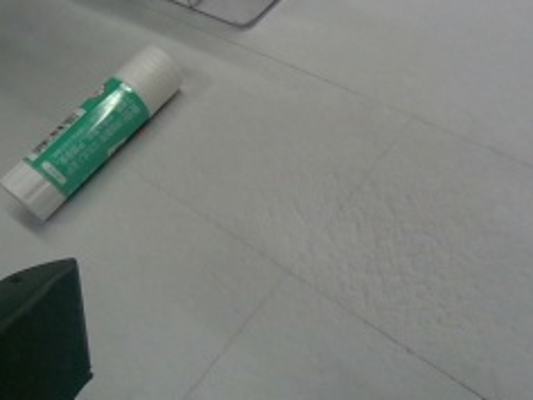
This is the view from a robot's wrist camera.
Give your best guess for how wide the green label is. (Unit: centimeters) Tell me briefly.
2.3 cm, roughly.
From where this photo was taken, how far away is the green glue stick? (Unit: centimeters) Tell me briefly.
Depth: 22.0 cm.
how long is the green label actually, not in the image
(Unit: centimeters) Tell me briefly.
Somewhere around 5.5 cm.
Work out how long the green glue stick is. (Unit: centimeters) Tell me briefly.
close to 9.5 cm
